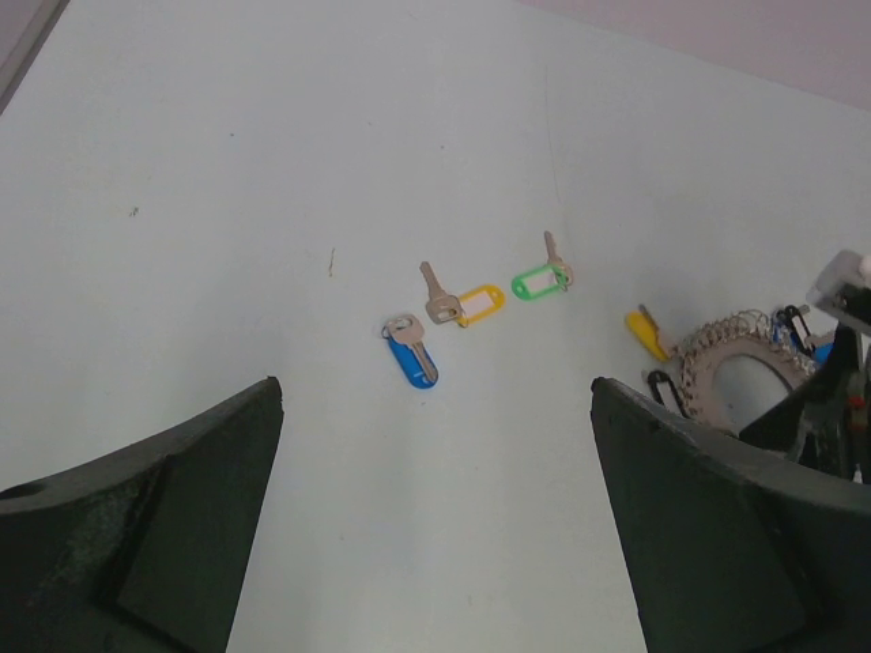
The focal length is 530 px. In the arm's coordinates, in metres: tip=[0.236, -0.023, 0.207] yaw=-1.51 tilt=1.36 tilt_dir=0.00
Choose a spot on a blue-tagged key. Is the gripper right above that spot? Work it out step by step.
Blue-tagged key: pixel (403, 332)
Spot straight below the gripper: (356, 506)
Error right in the picture: about 0.025 m
Error up in the picture: about 0.119 m
Picture right, in the arm's axes = (cos(yaw), sin(yaw)) = (cos(-1.51), sin(-1.51)) = (0.061, -0.998)
Picture up, in the arm's axes = (-sin(yaw), cos(yaw)) = (0.998, 0.061)
Move = error right * picture right + error up * picture up = 0.025 * (0.061, -0.998) + 0.119 * (0.998, 0.061) = (0.120, -0.018) m
Target = tip + move = (0.236, -0.023) + (0.120, -0.018) = (0.356, -0.041) m
Length of the move = sqrt(0.120^2 + (-0.018)^2) = 0.121 m
Lined up (within 0.02 m)? 0.121 >= 0.02, so no
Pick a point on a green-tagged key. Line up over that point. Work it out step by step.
Green-tagged key: pixel (546, 279)
Spot straight below the gripper: (356, 506)
Error right in the picture: about 0.141 m
Error up in the picture: about 0.181 m
Picture right, in the arm's axes = (cos(yaw), sin(yaw)) = (cos(-1.51), sin(-1.51)) = (0.061, -0.998)
Picture up, in the arm's axes = (-sin(yaw), cos(yaw)) = (0.998, 0.061)
Move = error right * picture right + error up * picture up = 0.141 * (0.061, -0.998) + 0.181 * (0.998, 0.061) = (0.189, -0.130) m
Target = tip + move = (0.236, -0.023) + (0.189, -0.130) = (0.425, -0.153) m
Length of the move = sqrt(0.189^2 + (-0.130)^2) = 0.229 m
Lined up before moving (within 0.02 m)? 0.229 >= 0.02, so no
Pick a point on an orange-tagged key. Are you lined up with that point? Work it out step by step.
Orange-tagged key: pixel (485, 299)
Spot straight below the gripper: (356, 506)
Error right in the picture: about 0.089 m
Error up in the picture: about 0.155 m
Picture right, in the arm's axes = (cos(yaw), sin(yaw)) = (cos(-1.51), sin(-1.51)) = (0.061, -0.998)
Picture up, in the arm's axes = (-sin(yaw), cos(yaw)) = (0.998, 0.061)
Move = error right * picture right + error up * picture up = 0.089 * (0.061, -0.998) + 0.155 * (0.998, 0.061) = (0.160, -0.079) m
Target = tip + move = (0.236, -0.023) + (0.160, -0.079) = (0.396, -0.102) m
Length of the move = sqrt(0.160^2 + (-0.079)^2) = 0.178 m
Lined up (within 0.02 m)? 0.178 >= 0.02, so no
